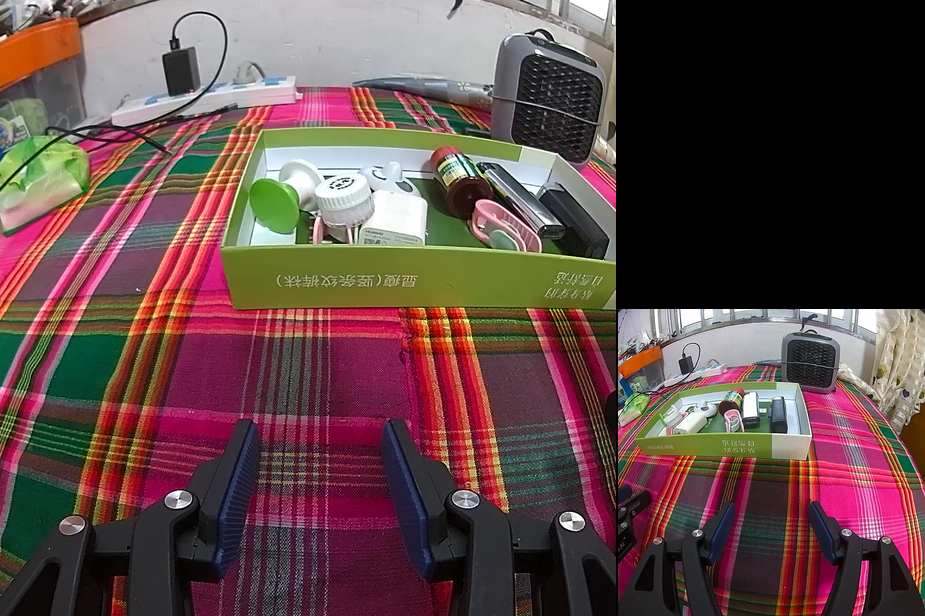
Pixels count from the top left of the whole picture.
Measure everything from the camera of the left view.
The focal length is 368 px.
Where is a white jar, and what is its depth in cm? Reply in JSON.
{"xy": [345, 200], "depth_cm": 16.1}
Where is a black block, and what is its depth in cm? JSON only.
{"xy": [575, 220], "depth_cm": 17.3}
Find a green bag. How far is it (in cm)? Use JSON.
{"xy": [42, 178], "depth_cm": 21.9}
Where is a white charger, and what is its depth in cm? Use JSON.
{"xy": [397, 220], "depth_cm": 17.3}
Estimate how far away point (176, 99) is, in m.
0.372
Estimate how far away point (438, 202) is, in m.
0.224
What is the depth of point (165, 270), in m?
0.184
